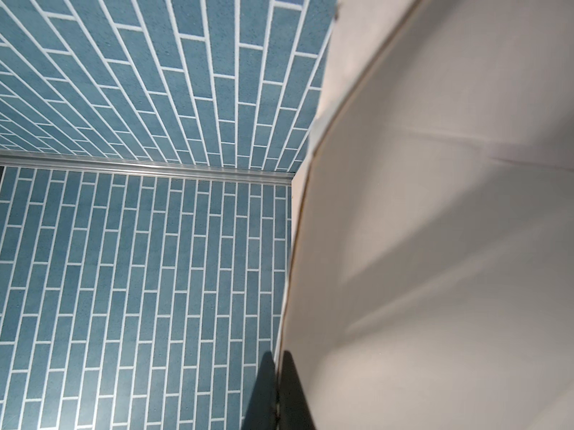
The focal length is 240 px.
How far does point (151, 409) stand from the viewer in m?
0.601

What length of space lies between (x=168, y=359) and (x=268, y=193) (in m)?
0.536

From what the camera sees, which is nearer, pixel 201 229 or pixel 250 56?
pixel 250 56

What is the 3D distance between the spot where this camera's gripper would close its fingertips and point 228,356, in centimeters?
68.1

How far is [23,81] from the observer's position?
0.411m

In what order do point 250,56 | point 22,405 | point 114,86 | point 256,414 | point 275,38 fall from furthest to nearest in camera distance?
point 22,405 > point 114,86 > point 250,56 > point 275,38 > point 256,414

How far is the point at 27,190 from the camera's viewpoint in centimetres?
64.7

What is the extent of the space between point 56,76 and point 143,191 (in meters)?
0.351

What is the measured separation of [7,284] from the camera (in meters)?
0.591

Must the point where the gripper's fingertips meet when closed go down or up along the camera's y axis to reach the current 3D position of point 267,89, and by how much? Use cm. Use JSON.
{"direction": "up", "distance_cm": 26.4}

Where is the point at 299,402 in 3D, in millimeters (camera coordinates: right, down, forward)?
(3, 50, 67)

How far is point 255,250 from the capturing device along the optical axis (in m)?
0.748

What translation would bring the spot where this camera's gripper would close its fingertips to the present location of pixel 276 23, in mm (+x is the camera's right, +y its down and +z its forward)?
(-9, -291, 237)

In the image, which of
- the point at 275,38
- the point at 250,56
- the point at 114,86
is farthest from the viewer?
the point at 114,86

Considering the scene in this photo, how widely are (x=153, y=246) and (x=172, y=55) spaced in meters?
0.498

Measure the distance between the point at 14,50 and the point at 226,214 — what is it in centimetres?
51.1

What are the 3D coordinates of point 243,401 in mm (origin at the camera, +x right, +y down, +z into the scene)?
(-123, 488, 652)

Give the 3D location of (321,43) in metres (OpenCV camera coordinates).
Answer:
(0.048, -0.229, 0.359)

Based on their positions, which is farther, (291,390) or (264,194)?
(264,194)

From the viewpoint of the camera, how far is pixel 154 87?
0.430 meters

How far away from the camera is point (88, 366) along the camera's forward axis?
23.26 inches

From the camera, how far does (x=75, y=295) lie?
0.618 m

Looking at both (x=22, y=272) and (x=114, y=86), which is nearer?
(x=114, y=86)

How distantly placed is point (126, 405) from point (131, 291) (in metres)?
0.271

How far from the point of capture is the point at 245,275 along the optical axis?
72.7 centimetres

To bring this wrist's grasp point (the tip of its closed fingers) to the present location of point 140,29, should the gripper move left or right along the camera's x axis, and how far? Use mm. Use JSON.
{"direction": "left", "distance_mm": 194}

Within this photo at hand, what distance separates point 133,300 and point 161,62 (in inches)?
22.52
